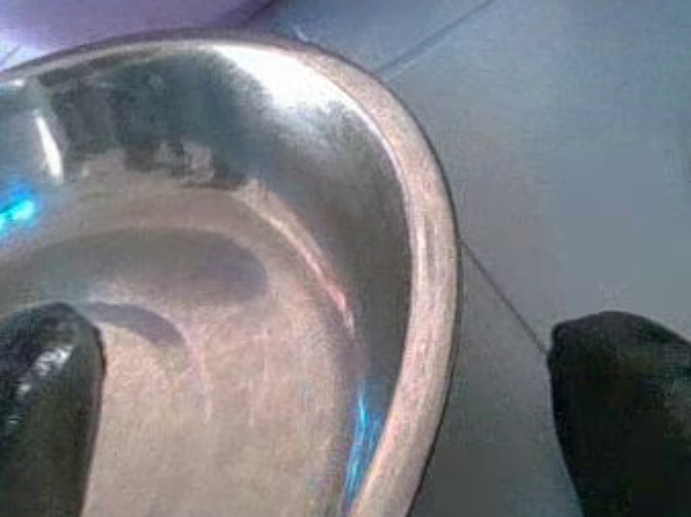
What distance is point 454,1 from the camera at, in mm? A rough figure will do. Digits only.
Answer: 194
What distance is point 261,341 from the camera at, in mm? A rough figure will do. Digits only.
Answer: 136
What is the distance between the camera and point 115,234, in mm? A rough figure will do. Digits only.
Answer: 171
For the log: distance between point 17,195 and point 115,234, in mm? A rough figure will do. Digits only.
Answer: 28
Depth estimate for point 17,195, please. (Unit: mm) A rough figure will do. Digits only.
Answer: 182
